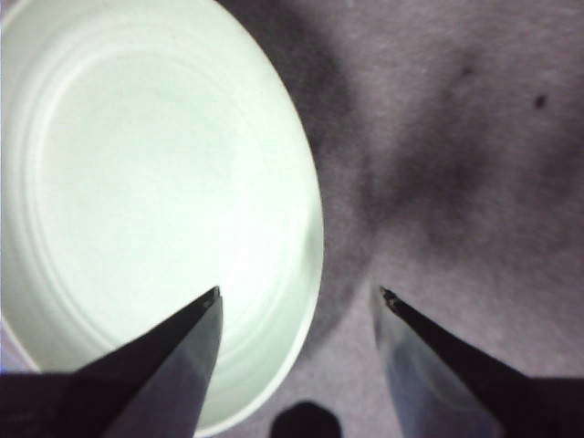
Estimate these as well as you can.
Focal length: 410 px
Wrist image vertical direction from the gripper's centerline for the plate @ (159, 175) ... up
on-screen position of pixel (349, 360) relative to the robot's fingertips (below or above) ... below
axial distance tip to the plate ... 2.8 inches
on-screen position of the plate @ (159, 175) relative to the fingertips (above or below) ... above
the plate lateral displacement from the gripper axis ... 2.5 inches left
